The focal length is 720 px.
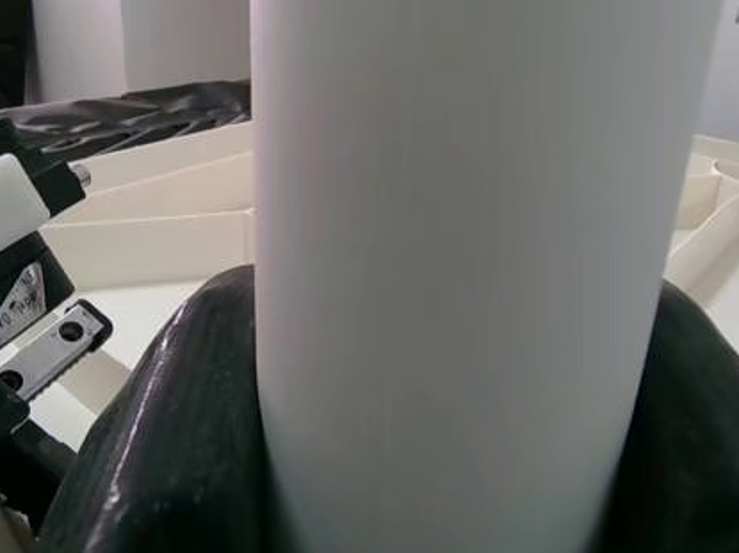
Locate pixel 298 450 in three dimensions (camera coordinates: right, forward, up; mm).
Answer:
(-6, 63, -15)

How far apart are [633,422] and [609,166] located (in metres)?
0.024

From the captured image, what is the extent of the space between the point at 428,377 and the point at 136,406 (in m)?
0.025

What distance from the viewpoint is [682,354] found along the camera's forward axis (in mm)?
65

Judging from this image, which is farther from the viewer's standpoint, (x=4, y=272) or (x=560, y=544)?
(x=4, y=272)

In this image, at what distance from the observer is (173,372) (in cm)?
6.4

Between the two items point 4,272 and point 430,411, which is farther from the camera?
point 4,272

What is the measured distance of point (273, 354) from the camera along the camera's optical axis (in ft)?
0.205

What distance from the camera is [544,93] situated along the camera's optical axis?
0.170ft

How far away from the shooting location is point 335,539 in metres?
0.063

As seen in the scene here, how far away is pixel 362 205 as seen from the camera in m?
0.055

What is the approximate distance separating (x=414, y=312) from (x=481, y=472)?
0.014 meters

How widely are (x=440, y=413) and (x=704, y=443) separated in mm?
21

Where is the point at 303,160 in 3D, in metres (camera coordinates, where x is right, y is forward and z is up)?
(-0.005, 0.056, 0.009)

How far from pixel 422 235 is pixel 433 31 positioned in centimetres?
1.5

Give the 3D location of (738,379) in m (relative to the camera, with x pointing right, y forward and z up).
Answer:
(0.032, 0.063, -0.009)

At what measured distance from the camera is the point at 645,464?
0.062 m

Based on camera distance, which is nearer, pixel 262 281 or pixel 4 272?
pixel 262 281

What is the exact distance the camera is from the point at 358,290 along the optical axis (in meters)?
0.056

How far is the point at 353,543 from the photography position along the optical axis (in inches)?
2.46
